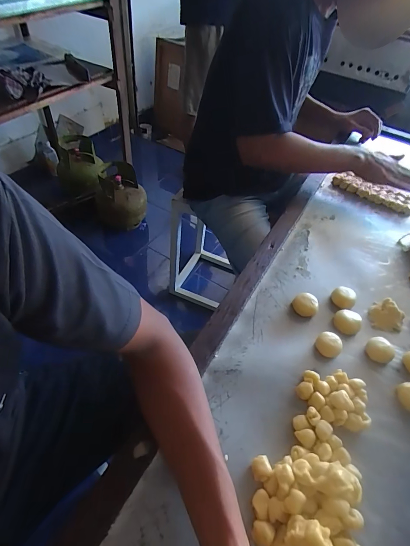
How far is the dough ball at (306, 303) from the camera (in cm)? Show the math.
Edges: (291, 305), (318, 305)
Real size ≈ 4.6 cm
Size in the image = 318 − 291 = 27 px
Focal length ≈ 310 px
Distance from the camera = focal length × real size / size in the image = 310 × 4.6 / 27 = 52.8 cm
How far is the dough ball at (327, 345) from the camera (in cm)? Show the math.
Edges: (314, 345), (342, 345)
Real size ≈ 4.3 cm
Size in the image = 342 − 314 = 28 px
Distance from the camera = focal length × real size / size in the image = 310 × 4.3 / 28 = 47.6 cm
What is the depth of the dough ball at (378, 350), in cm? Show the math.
Edges: (364, 350), (395, 350)
Real size ≈ 4.7 cm
Size in the image = 395 − 364 = 31 px
Distance from the camera = focal length × real size / size in the image = 310 × 4.7 / 31 = 47.0 cm
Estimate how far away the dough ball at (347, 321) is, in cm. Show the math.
Edges: (332, 322), (361, 322)
Real size ≈ 4.8 cm
Size in the image = 361 − 332 = 29 px
Distance from the camera = focal length × real size / size in the image = 310 × 4.8 / 29 = 51.3 cm
